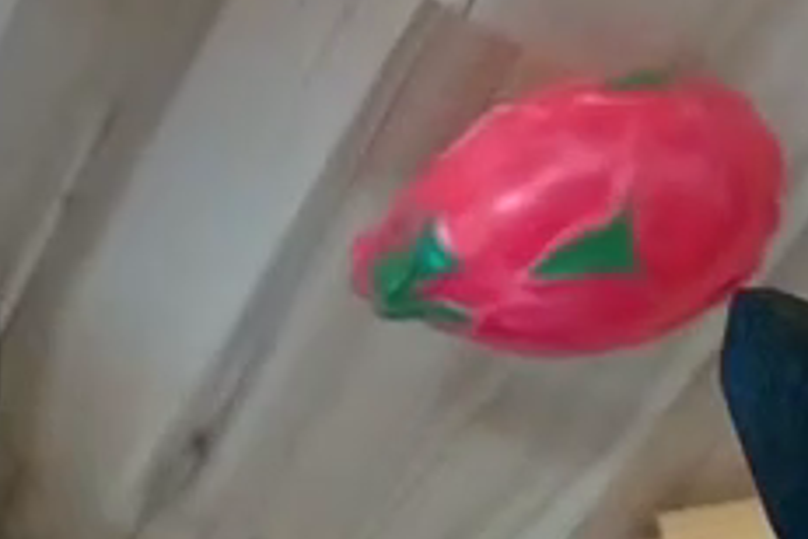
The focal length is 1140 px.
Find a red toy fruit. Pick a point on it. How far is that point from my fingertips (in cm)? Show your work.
Where the fingertips would meet: pixel (390, 350), depth ≈ 11.0 cm
Red toy fruit: pixel (575, 229), depth ≈ 18.1 cm
Forward = object depth - fingertip depth = 18.1 - 11.0 = 7.1 cm
Right of the fingertips ≈ 3.6 cm
Down from the fingertips ≈ -0.7 cm
Straight-line distance = √(forward² + right² + down²) = √(7.1² + 3.6² + (-0.7)²) = 8.0 cm
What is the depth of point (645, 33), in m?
0.212
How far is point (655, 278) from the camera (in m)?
0.186
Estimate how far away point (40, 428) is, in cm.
25.1
